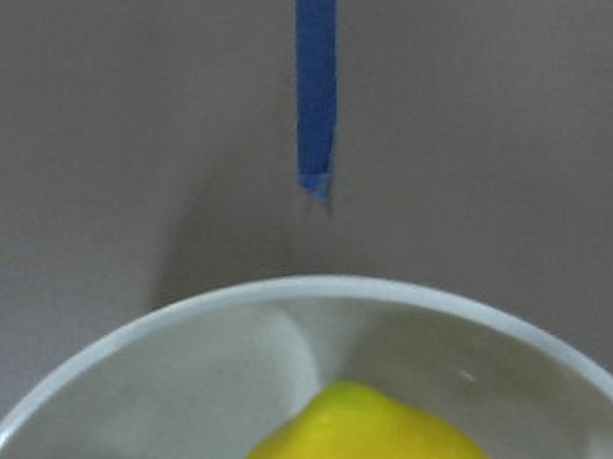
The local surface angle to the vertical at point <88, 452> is 30 deg.
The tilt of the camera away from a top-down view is 9 deg.
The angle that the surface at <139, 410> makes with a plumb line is 50 deg.
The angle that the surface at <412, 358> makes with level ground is 24 deg.
